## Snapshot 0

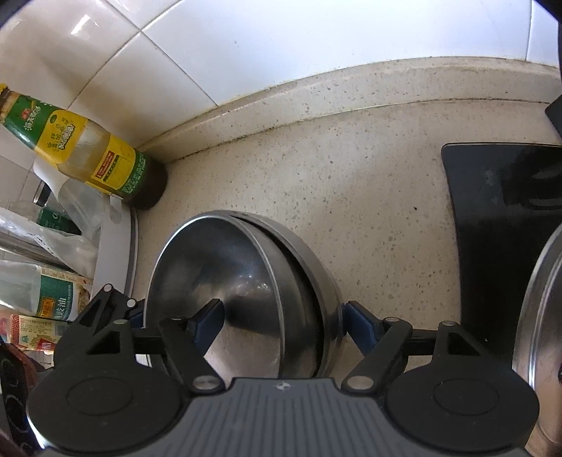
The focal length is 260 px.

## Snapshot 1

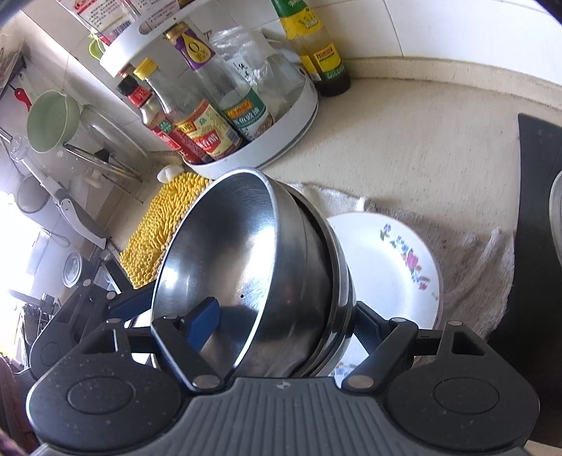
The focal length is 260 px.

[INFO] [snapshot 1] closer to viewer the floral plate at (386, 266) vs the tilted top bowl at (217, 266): tilted top bowl
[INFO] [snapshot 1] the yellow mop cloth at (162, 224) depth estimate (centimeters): 49.9
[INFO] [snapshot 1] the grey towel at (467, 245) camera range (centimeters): 21.4
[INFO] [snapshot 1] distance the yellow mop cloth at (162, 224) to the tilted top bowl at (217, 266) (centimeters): 41.1
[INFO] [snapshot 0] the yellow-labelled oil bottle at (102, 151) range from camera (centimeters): 22.6
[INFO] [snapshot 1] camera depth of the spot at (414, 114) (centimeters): 33.1
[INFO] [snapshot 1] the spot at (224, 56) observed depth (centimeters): 35.4
